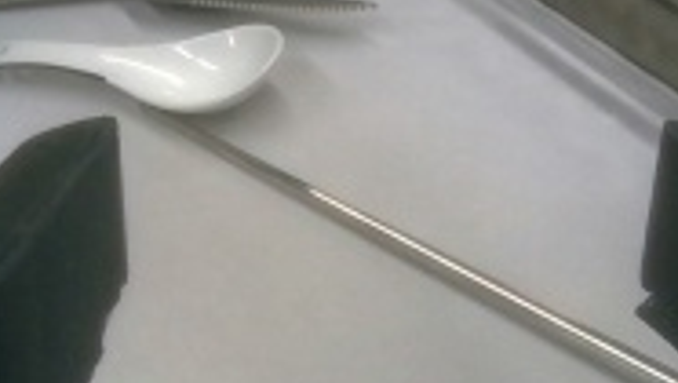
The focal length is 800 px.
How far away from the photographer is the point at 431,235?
23.6 cm

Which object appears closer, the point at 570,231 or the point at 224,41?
the point at 570,231

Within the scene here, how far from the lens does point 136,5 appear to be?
32.1cm

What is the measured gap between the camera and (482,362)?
20.9 cm

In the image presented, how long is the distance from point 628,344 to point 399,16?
0.490 feet

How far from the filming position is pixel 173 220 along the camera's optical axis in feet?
0.811

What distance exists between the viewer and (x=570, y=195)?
0.240 metres

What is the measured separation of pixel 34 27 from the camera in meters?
0.318

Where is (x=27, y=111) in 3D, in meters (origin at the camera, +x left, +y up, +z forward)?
(0.114, 0.030, 0.285)

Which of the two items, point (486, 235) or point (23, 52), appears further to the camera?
point (23, 52)

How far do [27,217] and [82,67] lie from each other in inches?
9.07

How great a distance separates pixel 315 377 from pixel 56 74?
0.163 metres

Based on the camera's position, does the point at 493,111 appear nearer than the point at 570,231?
No

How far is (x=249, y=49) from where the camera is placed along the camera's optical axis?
27.9 centimetres

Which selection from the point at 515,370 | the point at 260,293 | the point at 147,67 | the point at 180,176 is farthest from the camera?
the point at 147,67

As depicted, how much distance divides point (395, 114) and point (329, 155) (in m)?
0.028

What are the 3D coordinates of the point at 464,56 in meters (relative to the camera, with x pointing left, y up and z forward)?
(-0.045, 0.049, 0.284)

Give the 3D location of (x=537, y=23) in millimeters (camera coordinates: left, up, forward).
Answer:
(-73, 62, 292)

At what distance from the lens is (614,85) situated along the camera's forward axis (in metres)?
0.267

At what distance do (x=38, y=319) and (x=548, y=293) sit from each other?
0.561 ft

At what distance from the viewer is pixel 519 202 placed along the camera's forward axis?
0.240 metres

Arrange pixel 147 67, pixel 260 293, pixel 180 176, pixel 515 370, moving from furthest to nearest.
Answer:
1. pixel 147 67
2. pixel 180 176
3. pixel 260 293
4. pixel 515 370

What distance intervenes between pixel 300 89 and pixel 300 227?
61 mm
